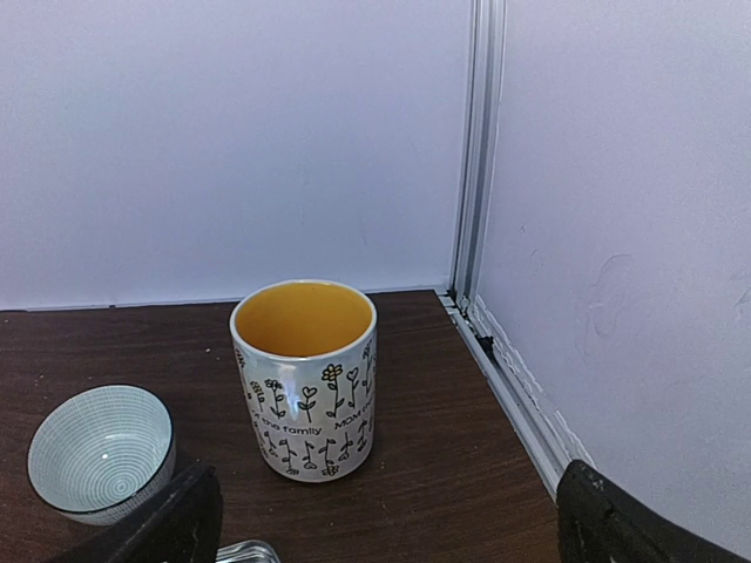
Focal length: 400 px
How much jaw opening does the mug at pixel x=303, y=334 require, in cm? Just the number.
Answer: 7.8
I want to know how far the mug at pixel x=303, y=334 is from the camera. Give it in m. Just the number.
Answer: 0.274
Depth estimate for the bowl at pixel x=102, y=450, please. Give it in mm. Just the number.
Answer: 226
